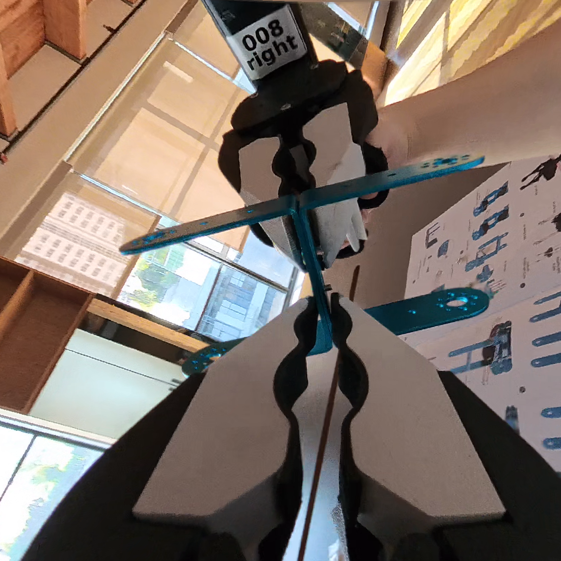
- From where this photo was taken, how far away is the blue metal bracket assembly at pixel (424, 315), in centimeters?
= 14.2
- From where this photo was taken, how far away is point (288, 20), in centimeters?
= 23.7
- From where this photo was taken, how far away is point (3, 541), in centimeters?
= 267.5
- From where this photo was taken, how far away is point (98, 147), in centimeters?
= 415.5
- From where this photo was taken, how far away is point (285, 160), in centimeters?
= 21.1
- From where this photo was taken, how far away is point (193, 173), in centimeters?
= 451.3
